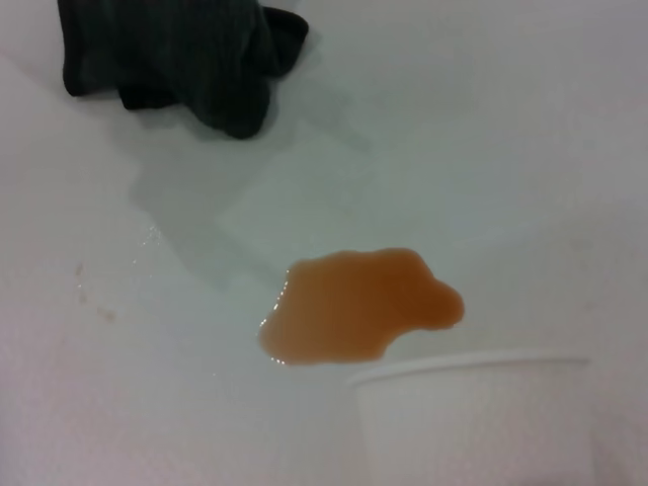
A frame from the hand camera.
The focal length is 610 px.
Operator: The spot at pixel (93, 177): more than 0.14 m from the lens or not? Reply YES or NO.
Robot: YES
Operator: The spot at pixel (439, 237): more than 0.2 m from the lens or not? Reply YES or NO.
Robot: YES
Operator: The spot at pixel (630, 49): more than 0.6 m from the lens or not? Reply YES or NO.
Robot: NO
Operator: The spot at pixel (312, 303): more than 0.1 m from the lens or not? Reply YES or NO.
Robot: YES
